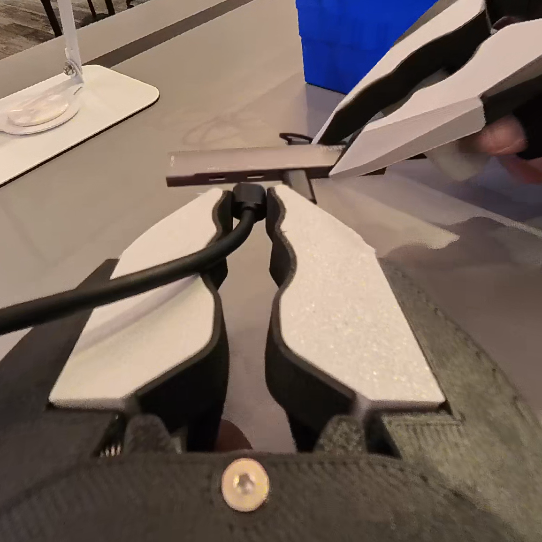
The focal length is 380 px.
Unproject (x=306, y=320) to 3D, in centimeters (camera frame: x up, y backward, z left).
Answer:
(-0.9, -8.0, -0.7)

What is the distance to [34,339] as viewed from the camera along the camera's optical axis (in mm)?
73

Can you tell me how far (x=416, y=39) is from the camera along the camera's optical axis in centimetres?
17.4

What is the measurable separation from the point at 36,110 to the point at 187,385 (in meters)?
0.430

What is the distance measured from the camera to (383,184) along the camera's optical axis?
294 millimetres

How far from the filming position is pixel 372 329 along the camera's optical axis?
0.258 feet

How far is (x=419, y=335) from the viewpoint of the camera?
0.256 ft

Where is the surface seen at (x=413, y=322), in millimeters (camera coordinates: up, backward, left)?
(-9, -81, -28)

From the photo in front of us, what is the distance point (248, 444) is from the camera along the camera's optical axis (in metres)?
0.188

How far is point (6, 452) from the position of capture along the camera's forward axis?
5.8 cm

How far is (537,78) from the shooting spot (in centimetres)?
13.0

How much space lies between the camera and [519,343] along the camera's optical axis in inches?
8.40

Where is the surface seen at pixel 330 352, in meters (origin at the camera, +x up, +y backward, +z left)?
(-0.014, -0.074, -0.011)
